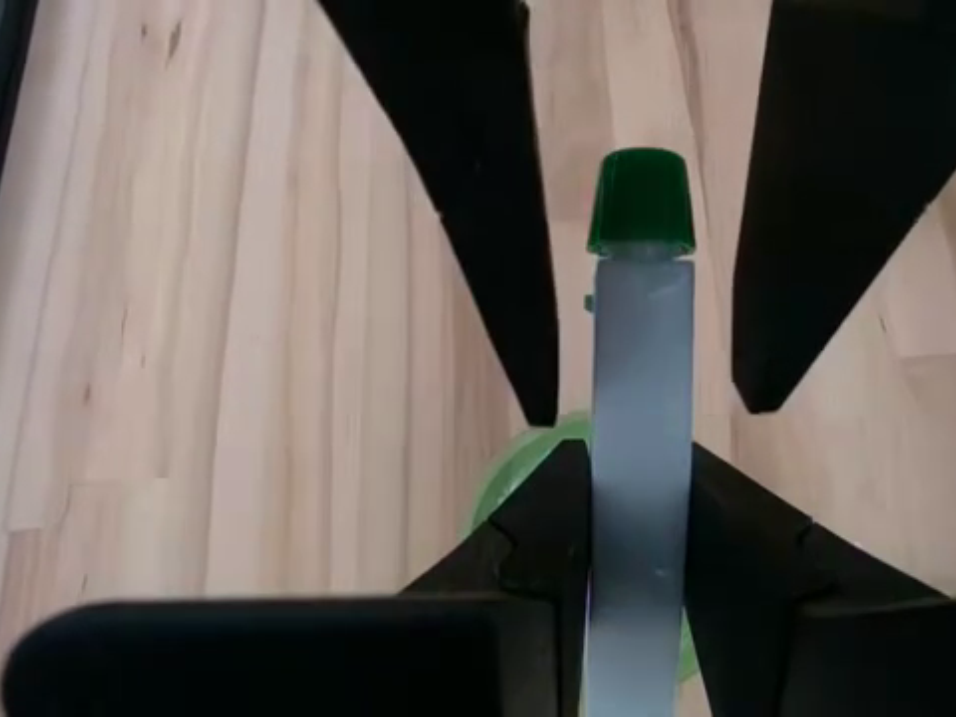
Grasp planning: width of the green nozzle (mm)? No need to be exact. 13mm
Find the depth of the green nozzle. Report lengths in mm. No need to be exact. 88mm
